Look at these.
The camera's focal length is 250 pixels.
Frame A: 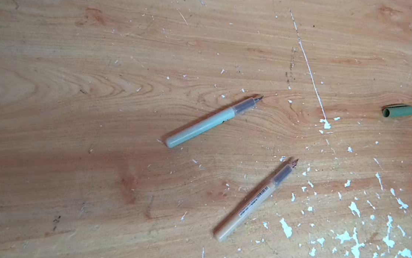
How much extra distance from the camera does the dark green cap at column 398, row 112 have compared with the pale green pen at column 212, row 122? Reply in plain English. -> 4.4 centimeters farther.
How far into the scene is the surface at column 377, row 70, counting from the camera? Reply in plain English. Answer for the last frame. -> About 35.8 centimeters.
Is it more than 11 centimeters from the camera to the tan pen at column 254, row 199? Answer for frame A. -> Yes.
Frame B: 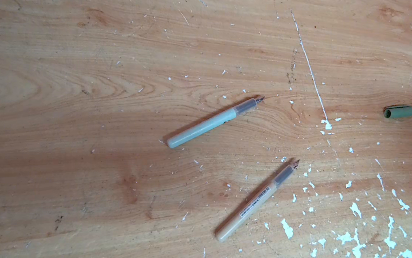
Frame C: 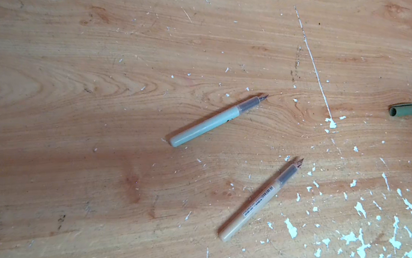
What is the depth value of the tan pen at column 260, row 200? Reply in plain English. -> The camera is 25.2 centimeters from the tan pen at column 260, row 200.
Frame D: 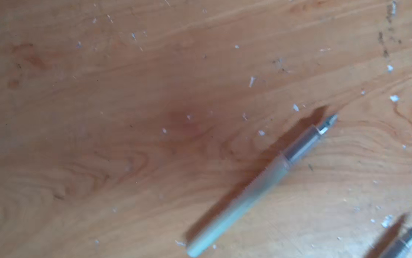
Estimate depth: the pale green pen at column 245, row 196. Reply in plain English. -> Around 15.3 centimeters.
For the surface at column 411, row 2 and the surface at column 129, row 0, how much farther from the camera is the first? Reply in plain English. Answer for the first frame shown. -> Close to 9.9 centimeters.
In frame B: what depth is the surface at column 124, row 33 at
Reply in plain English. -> 31.7 centimeters, roughly.
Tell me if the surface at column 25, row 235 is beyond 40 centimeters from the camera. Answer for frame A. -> No.
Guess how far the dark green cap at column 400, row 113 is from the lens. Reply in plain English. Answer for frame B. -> Close to 32.5 centimeters.
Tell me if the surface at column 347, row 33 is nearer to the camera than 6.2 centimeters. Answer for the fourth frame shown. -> No.
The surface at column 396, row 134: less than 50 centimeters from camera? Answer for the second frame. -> Yes.
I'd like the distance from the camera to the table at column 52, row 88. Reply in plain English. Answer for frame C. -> Somewhere near 28.1 centimeters.
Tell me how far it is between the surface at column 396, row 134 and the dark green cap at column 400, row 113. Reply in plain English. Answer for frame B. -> The distance is about 3.1 centimeters.
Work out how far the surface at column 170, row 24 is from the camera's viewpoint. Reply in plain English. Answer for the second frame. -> 33.1 centimeters, roughly.
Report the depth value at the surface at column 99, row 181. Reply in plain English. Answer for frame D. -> 18.5 centimeters.
